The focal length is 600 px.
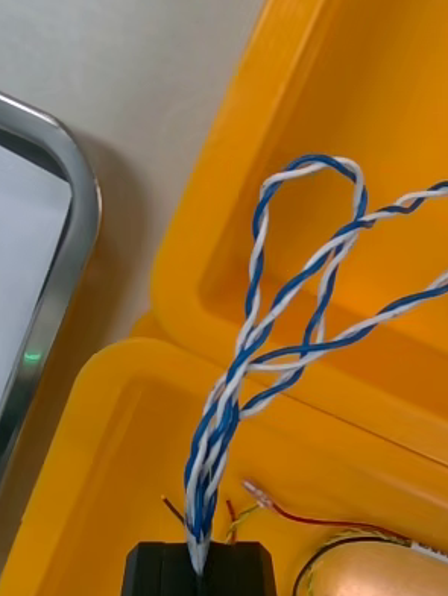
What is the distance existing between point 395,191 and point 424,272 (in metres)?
0.037

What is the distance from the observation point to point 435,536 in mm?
291

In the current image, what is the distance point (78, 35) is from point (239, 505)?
0.228 metres

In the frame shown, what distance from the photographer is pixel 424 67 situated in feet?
0.765

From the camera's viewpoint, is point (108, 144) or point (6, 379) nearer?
point (108, 144)

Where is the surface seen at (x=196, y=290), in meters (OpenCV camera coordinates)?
(-0.009, -0.003, 0.201)

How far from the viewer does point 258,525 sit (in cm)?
29.9

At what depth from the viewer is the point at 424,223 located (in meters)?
0.251

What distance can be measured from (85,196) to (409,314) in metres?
0.145

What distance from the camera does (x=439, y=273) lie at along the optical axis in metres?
0.257

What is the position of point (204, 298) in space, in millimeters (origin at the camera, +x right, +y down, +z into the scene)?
(-7, 0, 207)

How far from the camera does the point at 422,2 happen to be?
0.743ft

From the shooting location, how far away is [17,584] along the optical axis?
244 millimetres

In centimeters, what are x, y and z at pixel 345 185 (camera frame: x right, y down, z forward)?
(5.1, -4.7, 25.0)

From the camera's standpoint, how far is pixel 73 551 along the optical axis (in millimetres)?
317

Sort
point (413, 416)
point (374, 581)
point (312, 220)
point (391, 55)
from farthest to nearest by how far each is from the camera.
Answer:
point (374, 581) → point (312, 220) → point (391, 55) → point (413, 416)

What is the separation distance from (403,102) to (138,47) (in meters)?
0.110

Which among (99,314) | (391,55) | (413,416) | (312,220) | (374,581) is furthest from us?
(374,581)

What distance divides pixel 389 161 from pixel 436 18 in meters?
0.056

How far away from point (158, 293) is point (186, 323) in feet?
0.046

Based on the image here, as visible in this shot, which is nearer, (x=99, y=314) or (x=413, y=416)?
(x=413, y=416)

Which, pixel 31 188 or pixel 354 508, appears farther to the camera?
pixel 354 508

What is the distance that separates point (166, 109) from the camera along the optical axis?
0.819 feet
